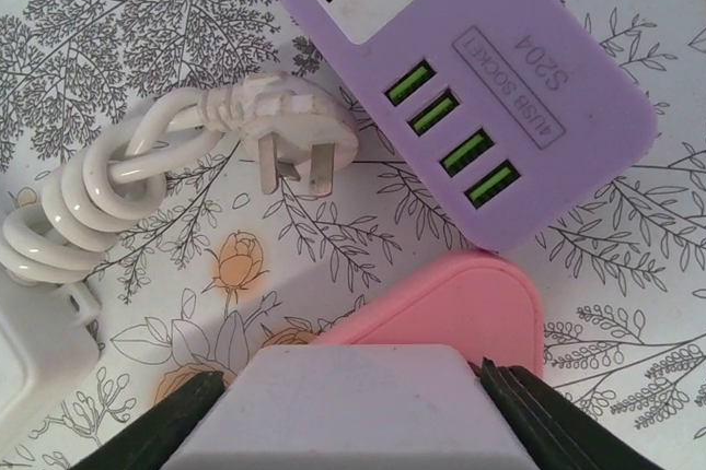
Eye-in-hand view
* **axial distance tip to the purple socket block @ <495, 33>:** 4.5 cm
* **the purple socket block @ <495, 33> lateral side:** right
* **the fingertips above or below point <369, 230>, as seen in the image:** below
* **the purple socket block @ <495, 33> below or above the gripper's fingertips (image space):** above
